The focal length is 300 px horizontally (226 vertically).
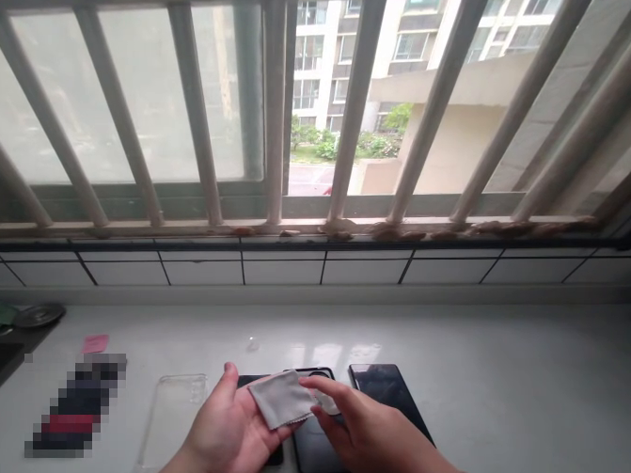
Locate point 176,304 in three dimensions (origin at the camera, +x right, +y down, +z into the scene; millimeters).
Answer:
(-287, 186, 563)

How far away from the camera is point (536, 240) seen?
0.594 meters

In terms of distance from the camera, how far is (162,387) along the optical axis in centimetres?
37.1

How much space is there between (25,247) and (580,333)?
99.7cm

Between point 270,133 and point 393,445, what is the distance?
0.496 meters

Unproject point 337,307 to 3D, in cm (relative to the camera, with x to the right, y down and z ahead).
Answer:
(4.2, 18.6, 59.0)

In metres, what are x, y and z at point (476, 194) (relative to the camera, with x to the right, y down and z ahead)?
(0.235, -0.078, 0.541)

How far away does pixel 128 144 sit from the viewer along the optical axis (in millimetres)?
415

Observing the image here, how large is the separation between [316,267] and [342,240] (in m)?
0.089

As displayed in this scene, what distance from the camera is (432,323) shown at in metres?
0.565

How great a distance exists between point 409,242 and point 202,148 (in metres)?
0.383

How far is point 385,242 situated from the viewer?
553 mm

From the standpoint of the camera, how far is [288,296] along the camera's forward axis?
1.919 feet

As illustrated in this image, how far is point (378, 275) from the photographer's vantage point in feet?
1.980

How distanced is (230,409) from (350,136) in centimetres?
46.8

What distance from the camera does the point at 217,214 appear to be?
499 mm

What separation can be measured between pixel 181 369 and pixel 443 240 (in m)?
0.516

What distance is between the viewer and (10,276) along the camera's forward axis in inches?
19.34
